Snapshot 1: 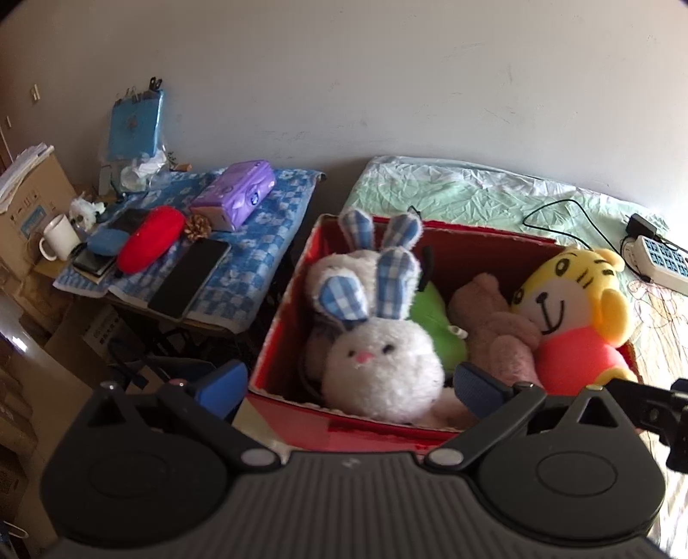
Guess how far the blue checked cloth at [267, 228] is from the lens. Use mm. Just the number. 537
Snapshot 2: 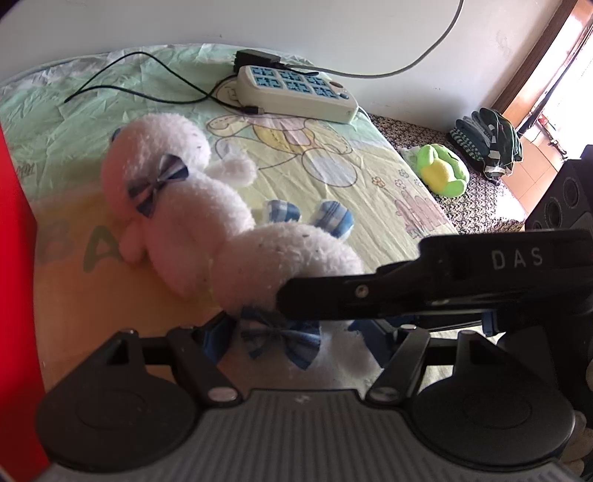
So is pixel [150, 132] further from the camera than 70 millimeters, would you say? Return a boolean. True
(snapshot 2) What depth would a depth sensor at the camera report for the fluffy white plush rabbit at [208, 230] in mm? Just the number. 140
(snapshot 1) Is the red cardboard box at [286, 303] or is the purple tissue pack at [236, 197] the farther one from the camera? purple tissue pack
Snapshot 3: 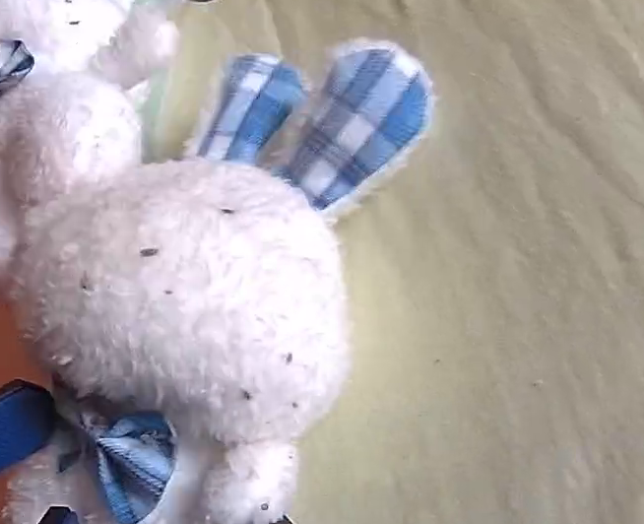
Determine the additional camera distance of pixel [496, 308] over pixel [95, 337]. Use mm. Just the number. 24
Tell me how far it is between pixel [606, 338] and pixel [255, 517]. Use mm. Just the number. 84
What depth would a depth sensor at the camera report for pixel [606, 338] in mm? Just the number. 151
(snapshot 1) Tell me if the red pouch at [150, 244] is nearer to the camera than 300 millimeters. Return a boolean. False
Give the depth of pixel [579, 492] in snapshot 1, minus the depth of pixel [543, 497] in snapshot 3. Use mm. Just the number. -106
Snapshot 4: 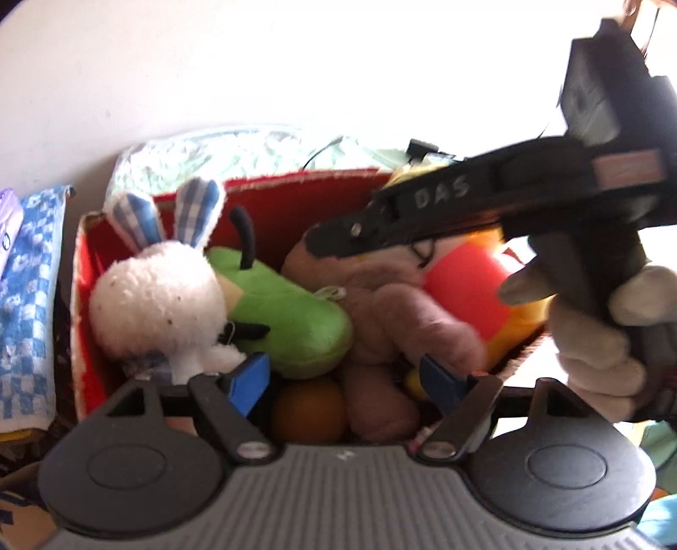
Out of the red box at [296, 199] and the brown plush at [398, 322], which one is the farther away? red box
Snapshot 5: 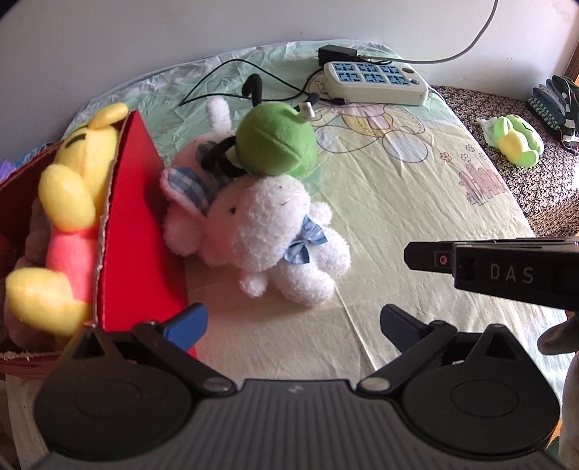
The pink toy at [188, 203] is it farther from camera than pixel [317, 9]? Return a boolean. False
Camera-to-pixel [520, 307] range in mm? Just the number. 218
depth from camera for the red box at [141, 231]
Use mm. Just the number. 166
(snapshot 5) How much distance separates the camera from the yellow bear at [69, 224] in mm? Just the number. 110
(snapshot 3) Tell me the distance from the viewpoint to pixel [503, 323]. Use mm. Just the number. 166
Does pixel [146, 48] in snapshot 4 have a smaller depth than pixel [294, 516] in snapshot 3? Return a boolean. False
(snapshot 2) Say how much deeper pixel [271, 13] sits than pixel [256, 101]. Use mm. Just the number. 100
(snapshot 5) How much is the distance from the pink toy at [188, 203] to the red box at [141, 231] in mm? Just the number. 44
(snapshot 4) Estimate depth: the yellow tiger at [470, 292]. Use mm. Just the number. 199
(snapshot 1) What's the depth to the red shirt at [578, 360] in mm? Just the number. 195
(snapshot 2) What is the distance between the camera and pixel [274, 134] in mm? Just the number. 298
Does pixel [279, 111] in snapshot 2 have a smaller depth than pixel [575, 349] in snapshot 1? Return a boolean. False
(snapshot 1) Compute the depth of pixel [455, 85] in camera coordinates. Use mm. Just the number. 520
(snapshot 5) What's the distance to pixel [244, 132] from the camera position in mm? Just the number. 179
